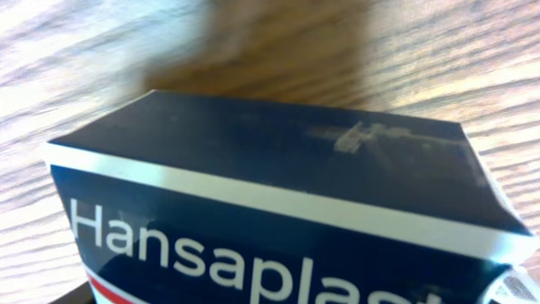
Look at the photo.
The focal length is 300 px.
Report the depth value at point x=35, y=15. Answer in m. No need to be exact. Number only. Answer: 0.08
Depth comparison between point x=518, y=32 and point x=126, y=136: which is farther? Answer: point x=518, y=32
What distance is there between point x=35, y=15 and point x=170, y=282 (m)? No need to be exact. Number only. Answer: 0.08
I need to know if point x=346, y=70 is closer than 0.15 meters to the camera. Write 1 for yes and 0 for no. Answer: 1
